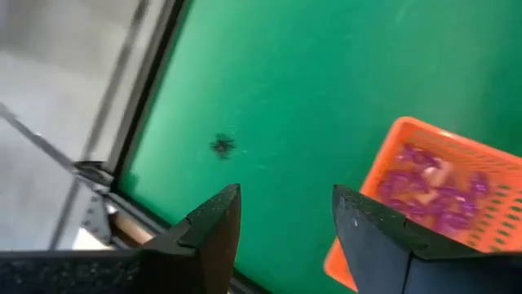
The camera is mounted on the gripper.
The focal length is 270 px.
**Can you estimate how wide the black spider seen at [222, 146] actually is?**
The black spider seen at [222, 146]: about 2.9 cm.

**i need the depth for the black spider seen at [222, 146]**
I'd estimate 34.0 cm.

